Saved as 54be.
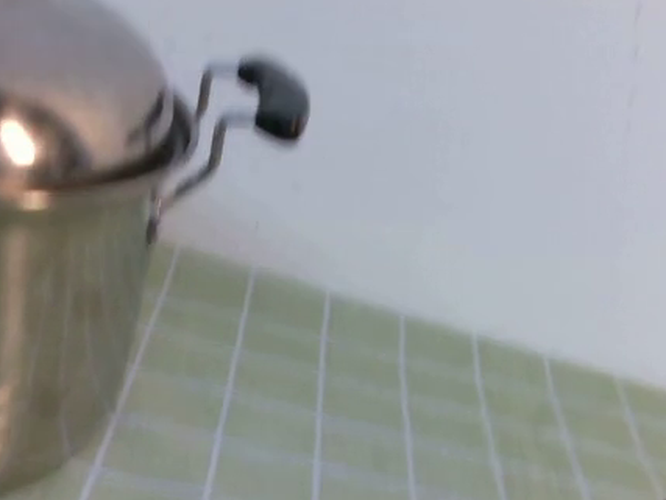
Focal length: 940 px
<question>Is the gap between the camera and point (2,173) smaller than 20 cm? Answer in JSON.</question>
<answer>{"estimate": false}</answer>
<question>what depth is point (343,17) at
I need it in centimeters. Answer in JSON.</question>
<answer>{"estimate_cm": 55.9}</answer>
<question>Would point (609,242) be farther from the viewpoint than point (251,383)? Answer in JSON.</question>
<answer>{"estimate": true}</answer>
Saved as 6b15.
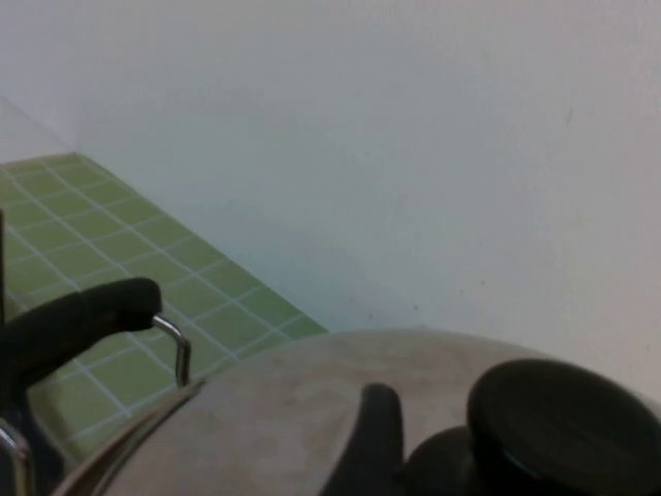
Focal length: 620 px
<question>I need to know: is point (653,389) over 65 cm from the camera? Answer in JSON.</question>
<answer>{"estimate": false}</answer>
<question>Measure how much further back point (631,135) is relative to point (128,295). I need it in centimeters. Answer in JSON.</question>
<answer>{"estimate_cm": 6.9}</answer>
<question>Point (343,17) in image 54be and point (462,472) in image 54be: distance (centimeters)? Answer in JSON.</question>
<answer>{"estimate_cm": 26.8}</answer>
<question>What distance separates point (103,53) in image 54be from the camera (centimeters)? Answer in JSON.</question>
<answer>{"estimate_cm": 37.4}</answer>
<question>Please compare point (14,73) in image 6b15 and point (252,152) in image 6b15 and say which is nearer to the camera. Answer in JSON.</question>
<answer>{"estimate": "point (252,152) in image 6b15"}</answer>
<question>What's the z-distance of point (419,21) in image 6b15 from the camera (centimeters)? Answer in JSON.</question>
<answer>{"estimate_cm": 34.2}</answer>
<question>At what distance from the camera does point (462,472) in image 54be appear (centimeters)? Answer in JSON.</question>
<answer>{"estimate_cm": 50.0}</answer>
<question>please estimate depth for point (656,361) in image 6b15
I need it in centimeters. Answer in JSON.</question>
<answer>{"estimate_cm": 31.4}</answer>
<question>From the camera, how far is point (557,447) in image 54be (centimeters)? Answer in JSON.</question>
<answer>{"estimate_cm": 55.2}</answer>
